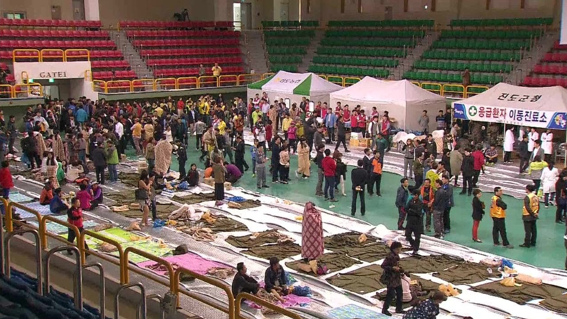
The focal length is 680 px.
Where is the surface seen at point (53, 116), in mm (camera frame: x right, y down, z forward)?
(-6851, -1292, 20351)

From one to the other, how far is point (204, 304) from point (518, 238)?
22.8 ft

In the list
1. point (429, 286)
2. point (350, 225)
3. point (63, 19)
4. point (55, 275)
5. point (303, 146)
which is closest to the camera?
point (55, 275)

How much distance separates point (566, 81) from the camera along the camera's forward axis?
650 cm

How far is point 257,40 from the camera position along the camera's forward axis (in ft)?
108

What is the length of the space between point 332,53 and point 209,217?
18795 mm

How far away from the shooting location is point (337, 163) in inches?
613

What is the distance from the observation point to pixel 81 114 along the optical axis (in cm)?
2196

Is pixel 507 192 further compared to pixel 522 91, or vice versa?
pixel 522 91

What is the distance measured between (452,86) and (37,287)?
63.9 feet

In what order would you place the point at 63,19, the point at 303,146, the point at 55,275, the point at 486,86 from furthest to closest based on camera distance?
1. the point at 63,19
2. the point at 486,86
3. the point at 303,146
4. the point at 55,275

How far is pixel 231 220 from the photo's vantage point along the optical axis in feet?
45.6

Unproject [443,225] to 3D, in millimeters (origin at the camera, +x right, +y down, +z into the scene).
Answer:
(3076, 1261, 13107)

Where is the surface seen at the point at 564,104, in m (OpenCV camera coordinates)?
(4.97, -0.97, 12.08)

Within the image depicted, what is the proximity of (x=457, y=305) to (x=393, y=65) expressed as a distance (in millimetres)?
20301

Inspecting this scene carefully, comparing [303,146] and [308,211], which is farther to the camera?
[303,146]

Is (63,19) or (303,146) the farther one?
(63,19)

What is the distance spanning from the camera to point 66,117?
21.1 metres

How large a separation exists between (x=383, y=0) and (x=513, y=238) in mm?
22656

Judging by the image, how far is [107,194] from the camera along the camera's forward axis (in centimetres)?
1616

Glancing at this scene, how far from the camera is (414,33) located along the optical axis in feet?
99.2

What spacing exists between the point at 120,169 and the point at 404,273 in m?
11.5

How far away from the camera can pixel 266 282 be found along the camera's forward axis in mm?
9893
